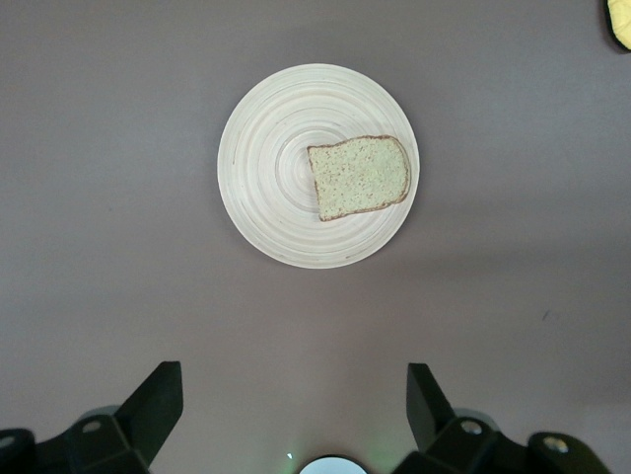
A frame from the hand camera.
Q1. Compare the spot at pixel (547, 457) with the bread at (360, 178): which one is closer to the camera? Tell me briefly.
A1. the spot at pixel (547, 457)

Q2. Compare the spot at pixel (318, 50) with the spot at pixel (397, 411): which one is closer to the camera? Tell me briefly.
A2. the spot at pixel (318, 50)

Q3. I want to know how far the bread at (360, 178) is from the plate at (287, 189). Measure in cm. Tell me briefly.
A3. About 11.8 cm, straight-line.

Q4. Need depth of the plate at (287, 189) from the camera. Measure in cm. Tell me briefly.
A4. I'd estimate 60.9 cm.

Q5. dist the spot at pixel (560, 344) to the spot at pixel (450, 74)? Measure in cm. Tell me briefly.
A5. Just about 48.4 cm.

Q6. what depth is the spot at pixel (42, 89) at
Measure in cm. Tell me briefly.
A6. I'd estimate 60.2 cm.

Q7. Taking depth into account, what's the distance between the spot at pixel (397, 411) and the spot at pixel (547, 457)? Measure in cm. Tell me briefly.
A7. Straight line: 65.1 cm.

